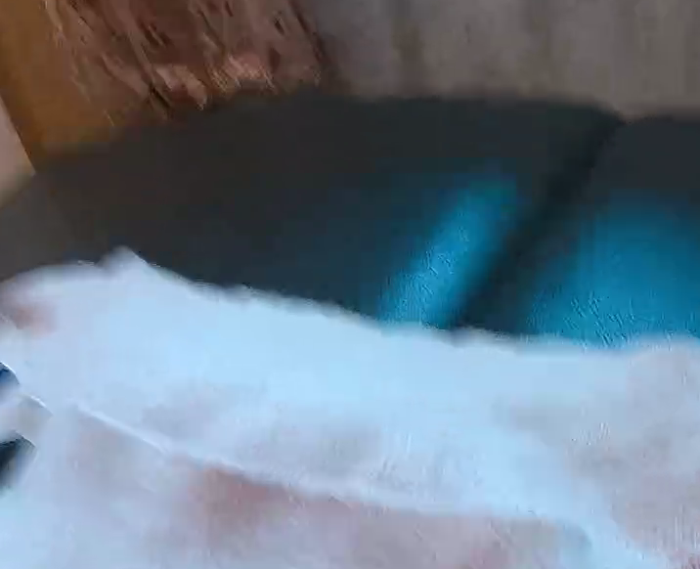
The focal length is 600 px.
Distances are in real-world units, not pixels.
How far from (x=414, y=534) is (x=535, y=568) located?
0.034 meters

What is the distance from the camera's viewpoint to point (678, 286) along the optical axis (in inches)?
8.58

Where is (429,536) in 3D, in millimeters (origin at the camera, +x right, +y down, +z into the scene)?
(19, 66, 147)

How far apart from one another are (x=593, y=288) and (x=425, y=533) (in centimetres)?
13.2

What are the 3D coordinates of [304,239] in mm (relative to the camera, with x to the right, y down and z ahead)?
(-25, -25, 328)

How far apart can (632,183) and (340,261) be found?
0.507 feet

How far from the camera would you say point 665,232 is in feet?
0.812

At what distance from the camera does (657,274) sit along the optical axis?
0.227m

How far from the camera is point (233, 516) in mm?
172

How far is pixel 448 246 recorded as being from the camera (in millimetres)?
281

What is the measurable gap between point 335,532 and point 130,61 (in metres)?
0.759

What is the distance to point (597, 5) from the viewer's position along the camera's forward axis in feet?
1.597

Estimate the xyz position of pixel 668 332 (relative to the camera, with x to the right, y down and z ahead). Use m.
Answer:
(0.118, 0.015, 0.201)

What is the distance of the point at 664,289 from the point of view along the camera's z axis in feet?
0.719

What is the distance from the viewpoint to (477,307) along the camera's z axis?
0.241 m

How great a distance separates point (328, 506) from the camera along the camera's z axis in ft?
0.535
